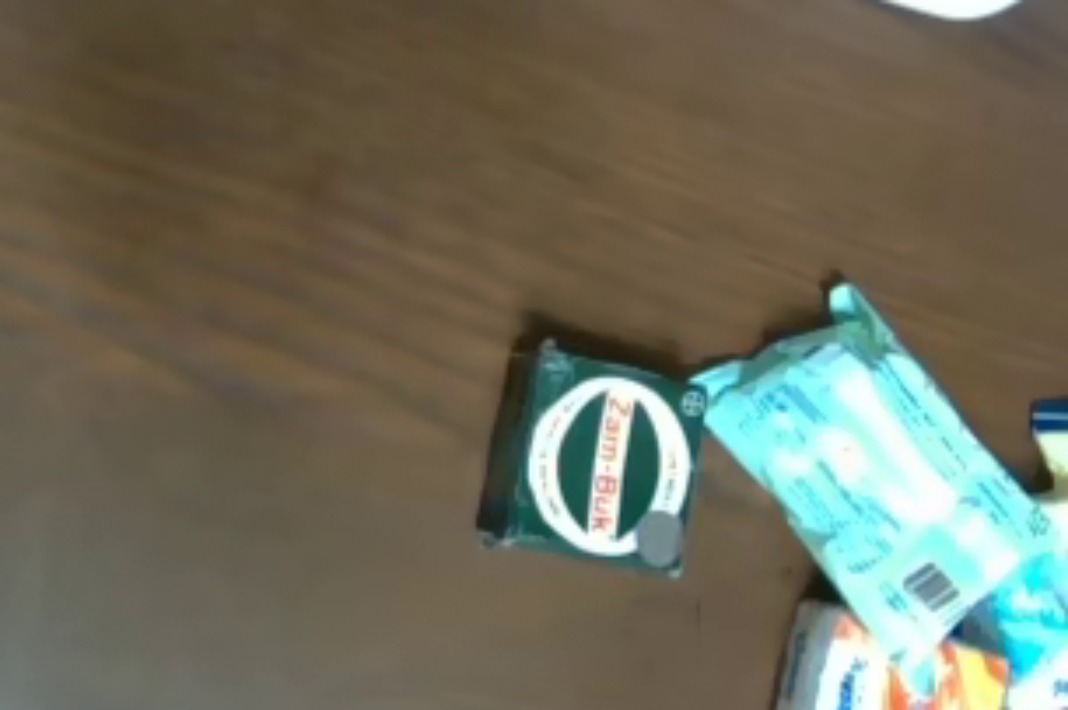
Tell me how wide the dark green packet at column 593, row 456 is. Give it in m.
roughly 0.065 meters

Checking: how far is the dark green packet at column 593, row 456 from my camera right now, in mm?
roughly 358 millimeters

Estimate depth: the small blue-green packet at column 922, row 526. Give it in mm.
roughly 374 millimeters

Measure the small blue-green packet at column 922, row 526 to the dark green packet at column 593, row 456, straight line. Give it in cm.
roughly 11.5 centimeters

